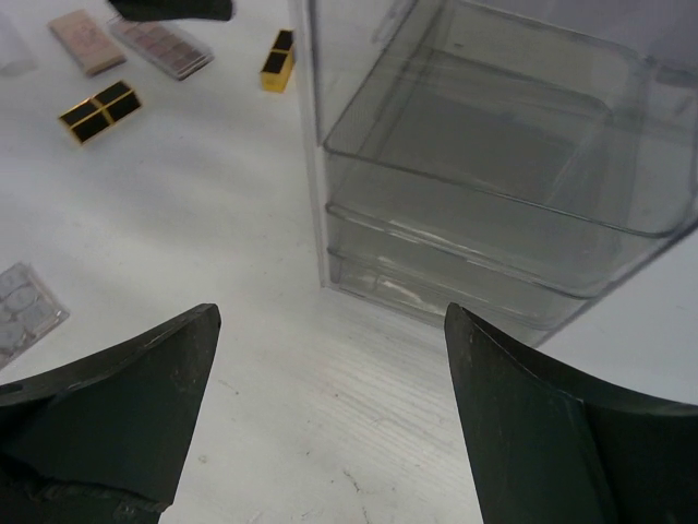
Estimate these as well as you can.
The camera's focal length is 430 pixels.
**Question:** Pick the nearer of the point at (x=77, y=114) and the point at (x=67, y=437). Use a full sentence.
**Answer:** Of the point at (x=77, y=114) and the point at (x=67, y=437), the shallower in depth is the point at (x=67, y=437).

**Question:** Which one's nearer, the point at (x=352, y=373) or the point at (x=55, y=106)? Use a full sentence.
**Answer:** Of the point at (x=352, y=373) and the point at (x=55, y=106), the shallower in depth is the point at (x=352, y=373).

**Question:** Please tell me the depth of the point at (x=154, y=195) as seen from the camera. Use a full sentence.
**Answer:** The camera is separated from the point at (x=154, y=195) by 391 mm.

**Question:** need distance the point at (x=352, y=373) to the point at (x=77, y=114)
Use a full sentence.
**Answer:** The Euclidean distance from the point at (x=352, y=373) to the point at (x=77, y=114) measures 360 mm.

**Question:** Roughly how far is the point at (x=154, y=195) from the point at (x=353, y=238) in the actual scene? Use a full sentence.
**Answer:** The straight-line distance between the point at (x=154, y=195) and the point at (x=353, y=238) is 220 mm.

